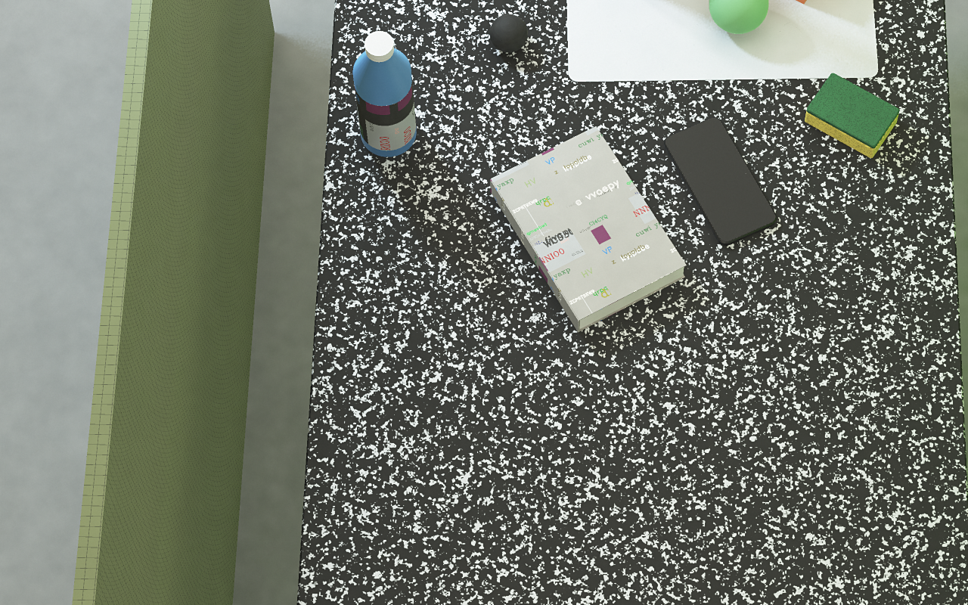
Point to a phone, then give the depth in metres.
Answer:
[720, 181], 2.967 metres

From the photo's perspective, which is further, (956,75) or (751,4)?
(956,75)

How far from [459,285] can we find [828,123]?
0.443m

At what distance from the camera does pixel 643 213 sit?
115.26 inches

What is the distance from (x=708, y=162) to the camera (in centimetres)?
297.7

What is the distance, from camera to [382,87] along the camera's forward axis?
2867mm

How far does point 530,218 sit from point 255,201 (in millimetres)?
737

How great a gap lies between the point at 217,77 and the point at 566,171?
0.471 meters

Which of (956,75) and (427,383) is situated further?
(956,75)

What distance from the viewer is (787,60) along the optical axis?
3038 millimetres

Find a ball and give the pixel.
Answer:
(508,33)

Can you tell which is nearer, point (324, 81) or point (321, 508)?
point (321, 508)

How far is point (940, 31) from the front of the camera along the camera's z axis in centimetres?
305.1

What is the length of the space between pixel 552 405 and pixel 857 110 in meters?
0.477

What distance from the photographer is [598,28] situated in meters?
3.061

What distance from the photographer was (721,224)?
2945 millimetres

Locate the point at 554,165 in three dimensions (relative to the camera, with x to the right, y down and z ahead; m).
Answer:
(0.077, -0.149, 2.955)

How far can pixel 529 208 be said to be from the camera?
2.933 metres

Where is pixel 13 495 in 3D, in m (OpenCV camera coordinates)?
(-0.604, 0.248, 3.484)
